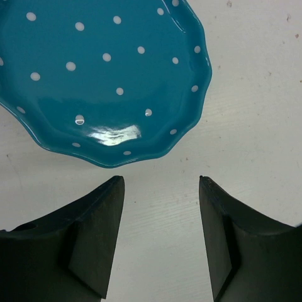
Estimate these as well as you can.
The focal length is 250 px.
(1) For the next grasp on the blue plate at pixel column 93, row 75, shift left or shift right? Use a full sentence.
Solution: In the photo, the blue plate at pixel column 93, row 75 is found to the left of the gripper.
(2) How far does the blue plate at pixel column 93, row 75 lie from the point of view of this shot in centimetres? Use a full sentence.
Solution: The camera sees the blue plate at pixel column 93, row 75 at a depth of 21.3cm.
